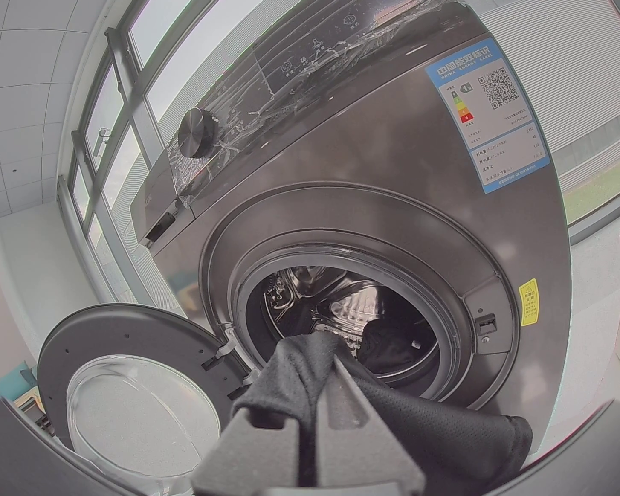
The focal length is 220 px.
farther from camera (the point at x=452, y=381 vs the point at x=325, y=101) ... the point at x=452, y=381
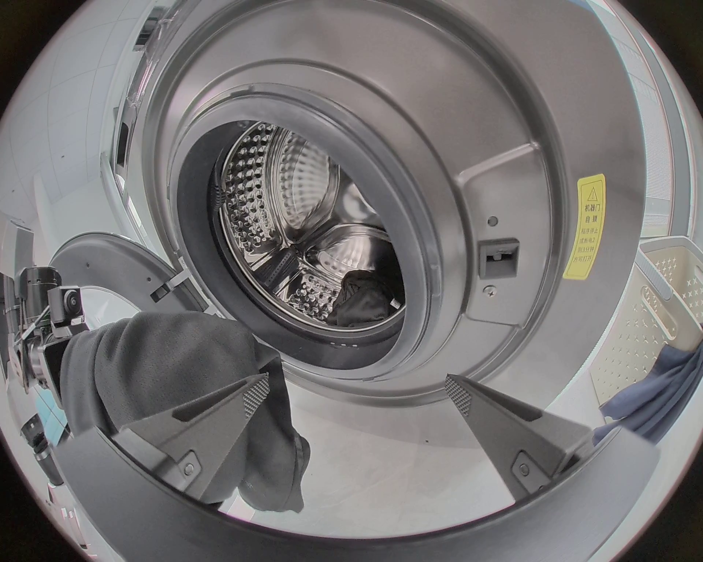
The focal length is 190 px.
farther from camera (the door latch @ x=497, y=261 vs the point at x=507, y=346) ... the point at x=507, y=346
